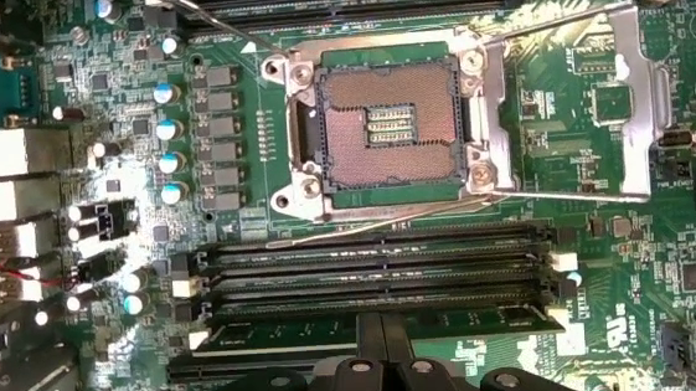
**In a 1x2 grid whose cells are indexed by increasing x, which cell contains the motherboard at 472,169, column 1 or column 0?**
Column 1

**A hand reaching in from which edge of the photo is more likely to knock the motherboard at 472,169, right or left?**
Right

